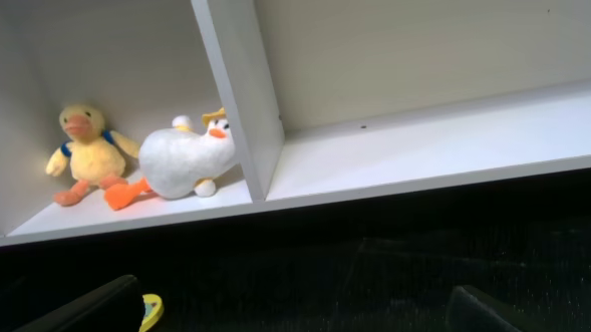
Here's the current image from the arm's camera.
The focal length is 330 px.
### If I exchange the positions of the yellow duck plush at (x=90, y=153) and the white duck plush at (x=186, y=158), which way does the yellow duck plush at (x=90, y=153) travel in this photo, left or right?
Right.

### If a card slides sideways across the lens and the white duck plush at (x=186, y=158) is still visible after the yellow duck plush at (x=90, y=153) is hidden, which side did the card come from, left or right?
Left.

